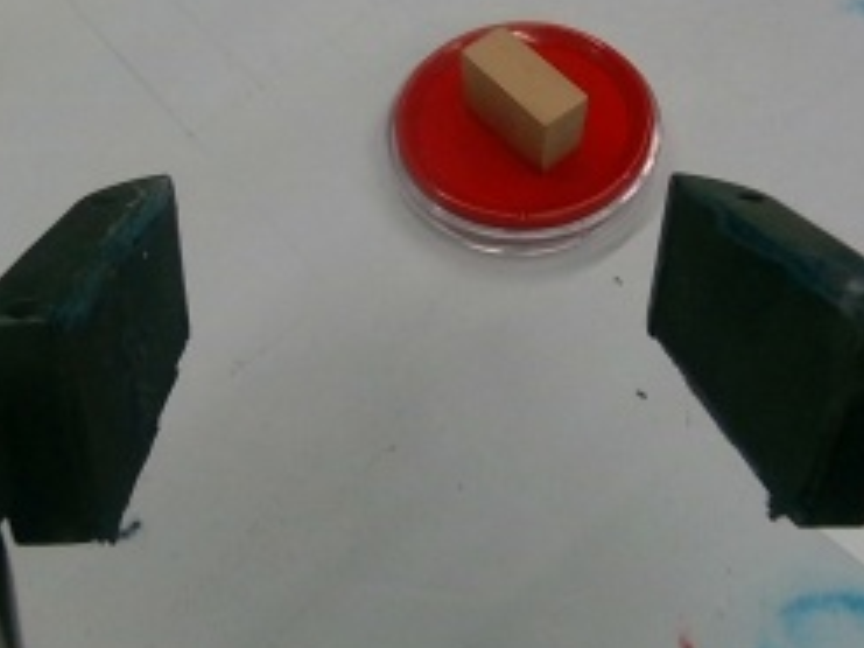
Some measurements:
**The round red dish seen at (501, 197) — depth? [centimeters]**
About 21 cm

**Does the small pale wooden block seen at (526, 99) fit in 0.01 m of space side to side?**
No

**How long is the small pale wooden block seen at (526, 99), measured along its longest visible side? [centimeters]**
About 4 cm

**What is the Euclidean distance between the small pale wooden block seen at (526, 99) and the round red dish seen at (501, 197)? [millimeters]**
About 28 mm

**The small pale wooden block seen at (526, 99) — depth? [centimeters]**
About 20 cm

